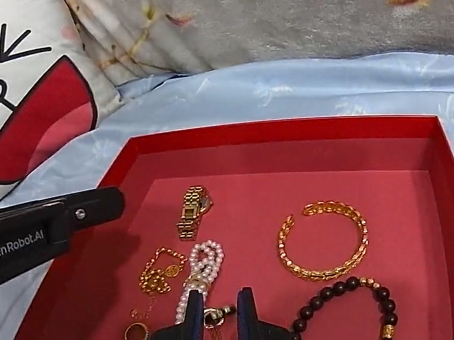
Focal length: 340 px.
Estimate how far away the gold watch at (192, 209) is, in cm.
26.2
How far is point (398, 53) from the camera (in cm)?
26.2
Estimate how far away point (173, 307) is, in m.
0.209
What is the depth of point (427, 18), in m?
0.224
